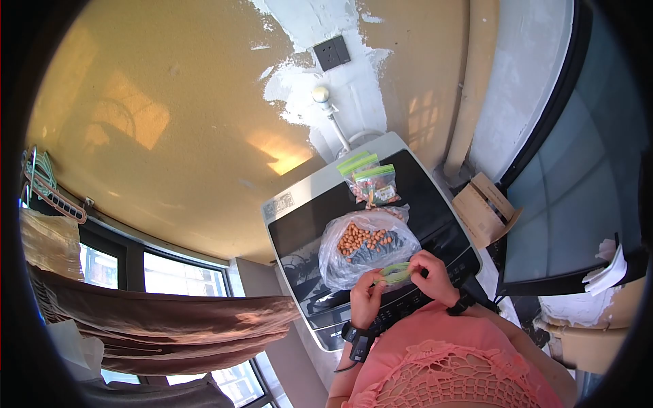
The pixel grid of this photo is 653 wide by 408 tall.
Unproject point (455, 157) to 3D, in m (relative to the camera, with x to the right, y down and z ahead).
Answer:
(0.703, -0.256, 1.087)

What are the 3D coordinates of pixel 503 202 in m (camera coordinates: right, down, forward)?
(0.940, 0.017, 0.906)

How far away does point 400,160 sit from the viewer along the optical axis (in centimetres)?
133.4

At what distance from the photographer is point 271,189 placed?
851mm

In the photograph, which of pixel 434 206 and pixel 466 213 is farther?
pixel 434 206

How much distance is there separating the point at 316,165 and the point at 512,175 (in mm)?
1269

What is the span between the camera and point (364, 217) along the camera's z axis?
500mm

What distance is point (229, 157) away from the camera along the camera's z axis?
2.005ft

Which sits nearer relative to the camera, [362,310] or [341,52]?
[362,310]

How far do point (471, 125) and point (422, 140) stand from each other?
0.290 m

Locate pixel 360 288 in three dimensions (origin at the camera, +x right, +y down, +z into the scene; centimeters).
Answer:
(4.5, 18.2, 39.7)

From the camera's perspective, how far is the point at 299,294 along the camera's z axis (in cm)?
84.6

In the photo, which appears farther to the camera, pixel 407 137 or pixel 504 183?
pixel 504 183

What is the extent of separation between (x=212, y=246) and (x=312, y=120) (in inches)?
34.11

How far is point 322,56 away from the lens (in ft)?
1.538

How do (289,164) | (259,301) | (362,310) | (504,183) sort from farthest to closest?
(504,183)
(289,164)
(259,301)
(362,310)

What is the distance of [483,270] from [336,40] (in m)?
1.508

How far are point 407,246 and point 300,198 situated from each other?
0.360 m

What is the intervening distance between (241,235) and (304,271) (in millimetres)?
461

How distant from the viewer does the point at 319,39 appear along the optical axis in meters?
0.423

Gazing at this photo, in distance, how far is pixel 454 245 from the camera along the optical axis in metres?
0.881

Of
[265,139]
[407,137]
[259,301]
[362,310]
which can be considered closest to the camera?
[362,310]

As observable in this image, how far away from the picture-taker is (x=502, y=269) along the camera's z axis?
947 mm
